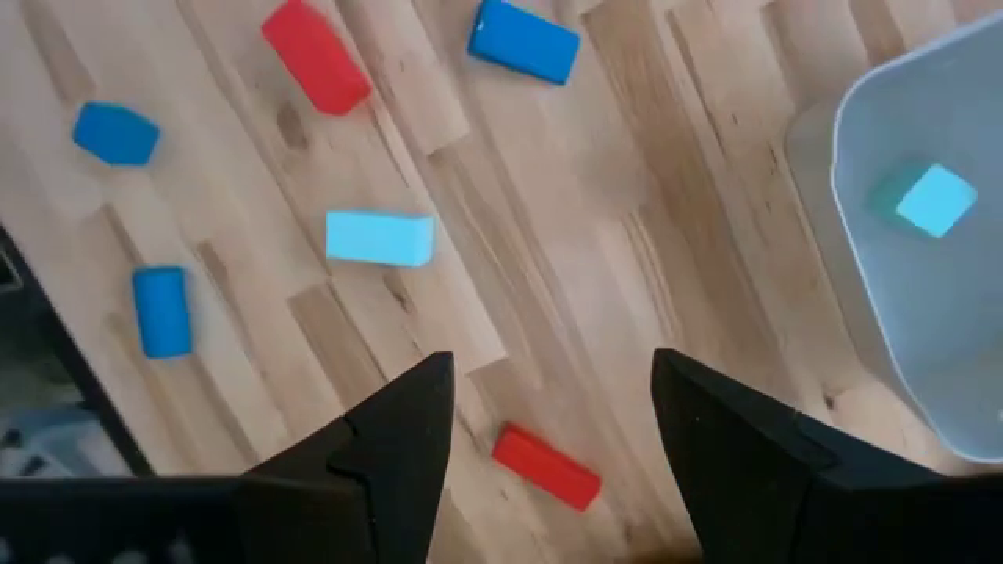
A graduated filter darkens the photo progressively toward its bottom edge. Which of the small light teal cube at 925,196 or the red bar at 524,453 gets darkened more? The red bar
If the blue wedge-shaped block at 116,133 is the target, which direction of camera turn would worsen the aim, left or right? Right
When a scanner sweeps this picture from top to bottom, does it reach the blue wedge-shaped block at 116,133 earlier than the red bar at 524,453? Yes
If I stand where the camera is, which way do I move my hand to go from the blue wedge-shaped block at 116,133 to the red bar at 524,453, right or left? Right
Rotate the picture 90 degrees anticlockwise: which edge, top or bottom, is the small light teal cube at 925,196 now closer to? Top
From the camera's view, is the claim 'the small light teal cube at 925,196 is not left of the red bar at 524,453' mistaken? No
